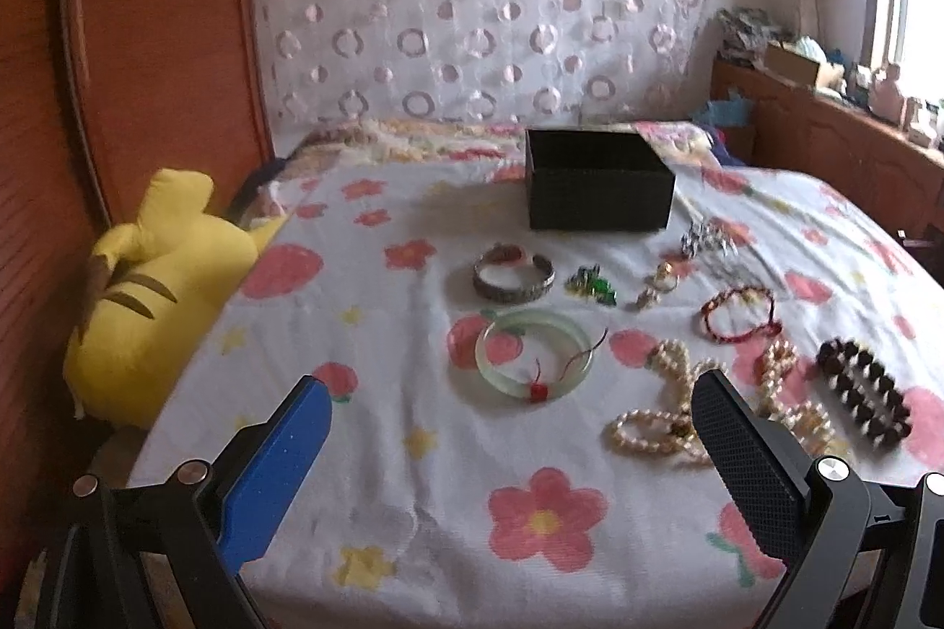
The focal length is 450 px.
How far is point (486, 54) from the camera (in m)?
2.007
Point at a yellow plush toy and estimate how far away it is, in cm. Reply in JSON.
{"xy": [137, 335], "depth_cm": 36.8}
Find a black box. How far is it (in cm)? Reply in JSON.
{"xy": [590, 179], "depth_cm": 36.5}
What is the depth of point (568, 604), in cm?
13.8
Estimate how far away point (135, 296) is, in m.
0.408
